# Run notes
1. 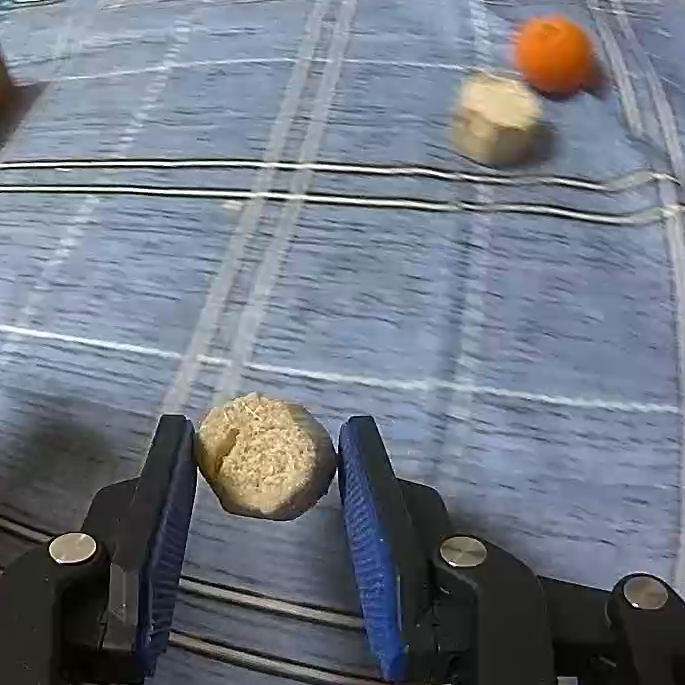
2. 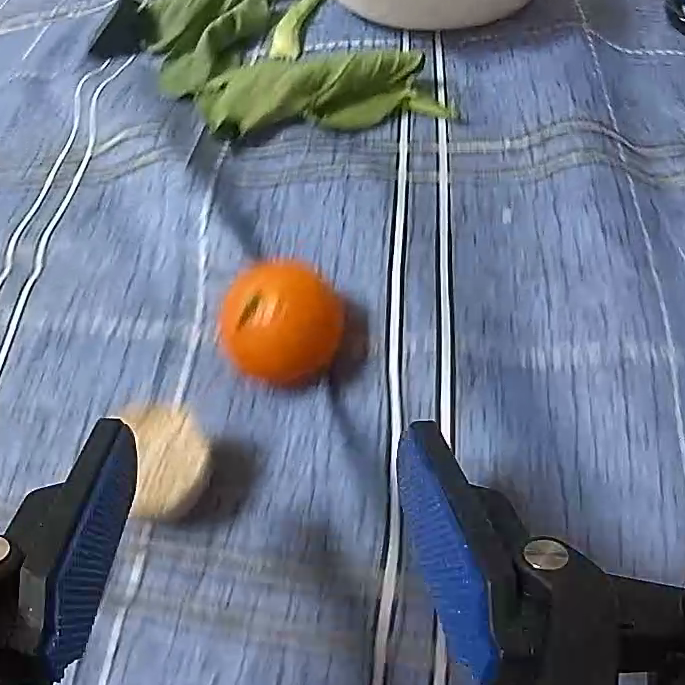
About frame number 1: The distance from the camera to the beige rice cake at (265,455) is 0.113 metres.
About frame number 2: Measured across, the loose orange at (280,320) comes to 0.034 metres.
